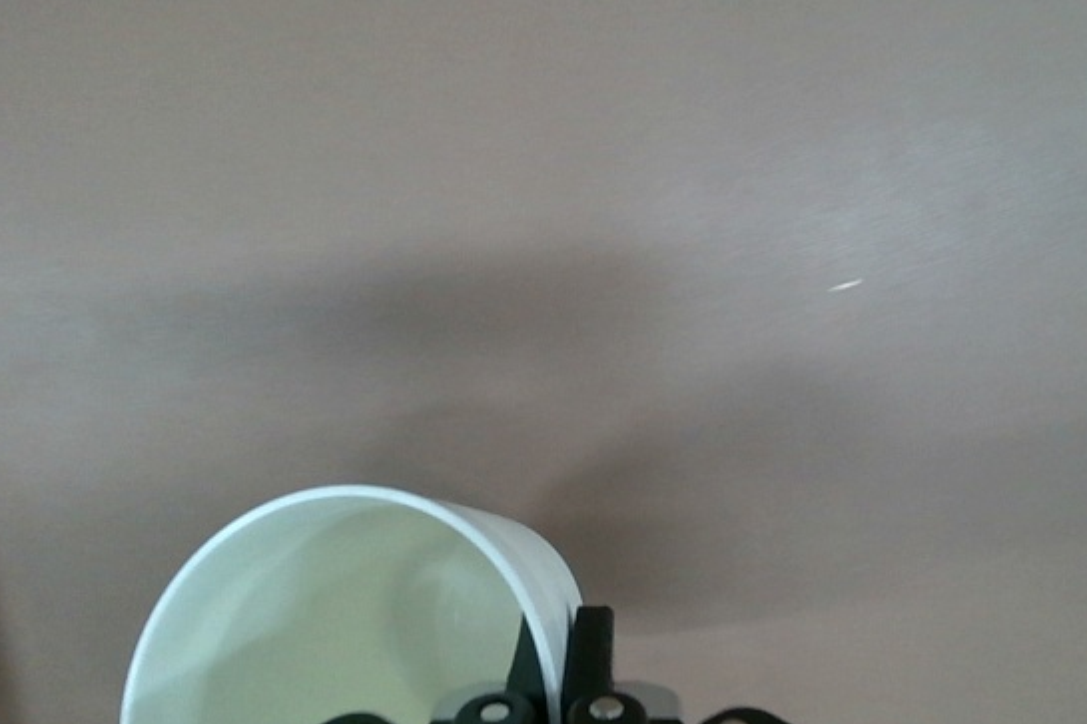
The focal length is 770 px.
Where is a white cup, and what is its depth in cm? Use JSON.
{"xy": [342, 601], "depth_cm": 18.6}
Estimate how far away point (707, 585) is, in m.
0.25
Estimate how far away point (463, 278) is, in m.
0.24
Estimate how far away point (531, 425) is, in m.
0.24
